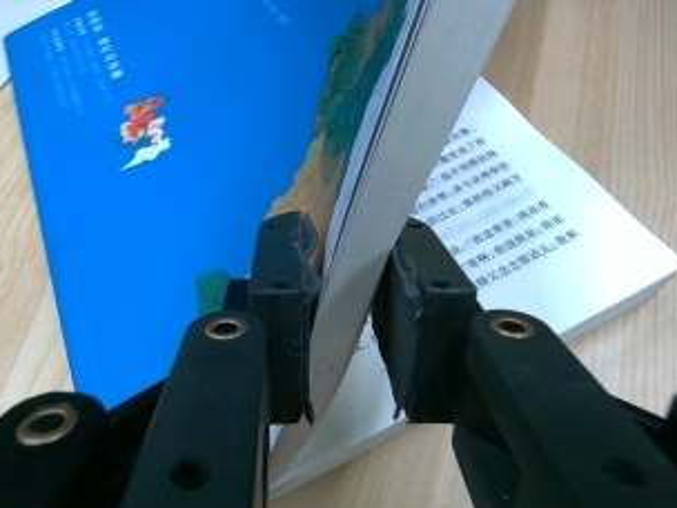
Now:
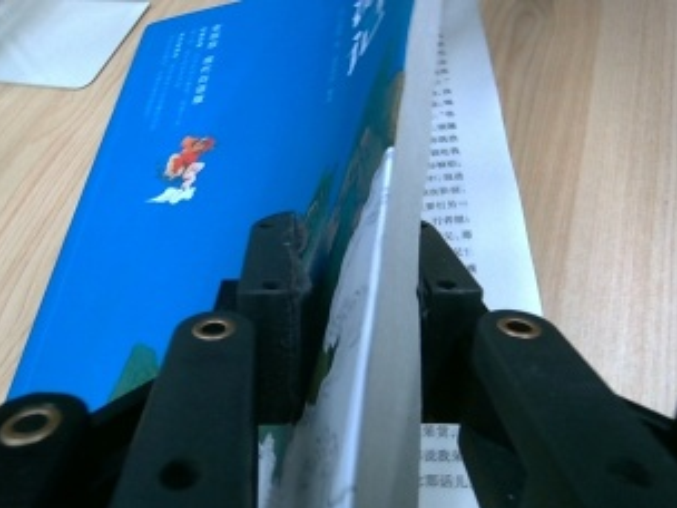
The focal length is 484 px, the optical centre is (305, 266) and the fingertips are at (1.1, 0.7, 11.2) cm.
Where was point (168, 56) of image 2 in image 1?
[52, 52]
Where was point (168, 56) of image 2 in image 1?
[52, 52]
